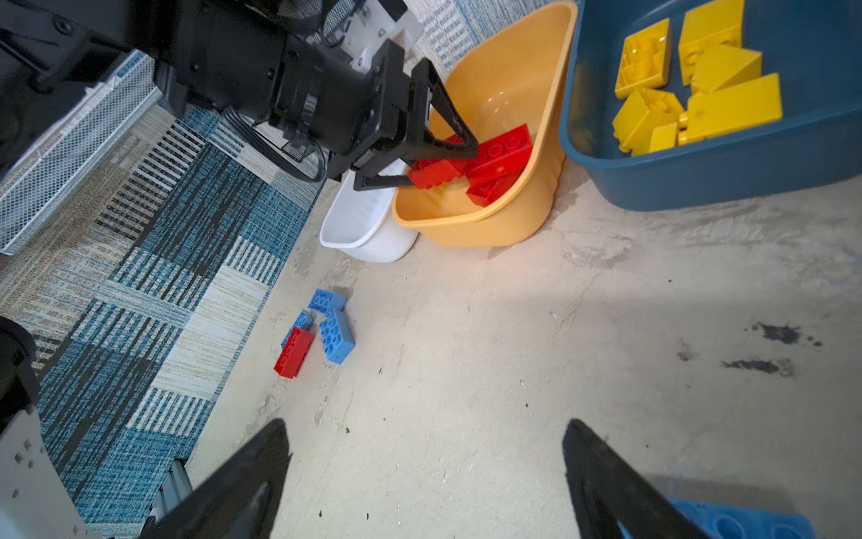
<question>If the image were cropped to keep only x >= width / 2, would the red lego at (x=292, y=358) be cut out?</question>
<answer>yes</answer>
<question>Of right or left, which half of the picture contains the red lego at (x=292, y=358)?</question>
<answer>left</answer>
<question>Turned upside down, would this picture show the blue brick at (x=336, y=335) on the gripper's right?</question>
<answer>yes</answer>
